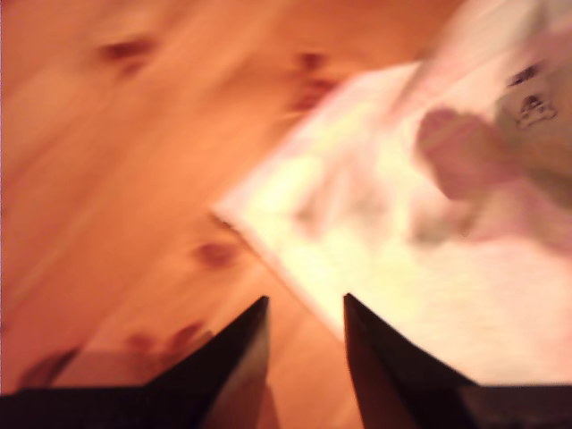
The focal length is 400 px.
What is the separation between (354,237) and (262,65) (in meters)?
0.135

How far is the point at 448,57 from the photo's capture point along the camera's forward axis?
29.7 centimetres

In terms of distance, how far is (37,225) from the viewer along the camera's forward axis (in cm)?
24.7

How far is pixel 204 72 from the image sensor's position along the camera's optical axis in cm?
27.6

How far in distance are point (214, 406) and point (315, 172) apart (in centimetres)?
20.4

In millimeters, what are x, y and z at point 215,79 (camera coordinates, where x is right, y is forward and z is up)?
(-55, 276, 97)

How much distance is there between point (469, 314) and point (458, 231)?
54mm

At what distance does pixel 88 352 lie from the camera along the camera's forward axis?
236 millimetres

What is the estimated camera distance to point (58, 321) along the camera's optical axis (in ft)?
0.779

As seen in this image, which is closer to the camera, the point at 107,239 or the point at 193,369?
the point at 193,369

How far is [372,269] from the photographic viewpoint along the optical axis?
26.0 cm

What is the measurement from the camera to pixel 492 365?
0.255 meters

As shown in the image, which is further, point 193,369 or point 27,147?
point 27,147

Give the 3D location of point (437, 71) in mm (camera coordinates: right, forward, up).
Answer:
(102, 294, 110)

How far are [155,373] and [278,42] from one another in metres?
0.231

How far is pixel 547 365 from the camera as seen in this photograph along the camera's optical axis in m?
0.259

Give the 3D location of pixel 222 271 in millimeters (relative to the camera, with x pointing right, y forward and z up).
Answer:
(-45, 251, -30)

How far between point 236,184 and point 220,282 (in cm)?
6.4

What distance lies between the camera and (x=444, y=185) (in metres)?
0.276

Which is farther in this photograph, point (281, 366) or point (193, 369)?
point (281, 366)

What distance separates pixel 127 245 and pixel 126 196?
0.103 ft
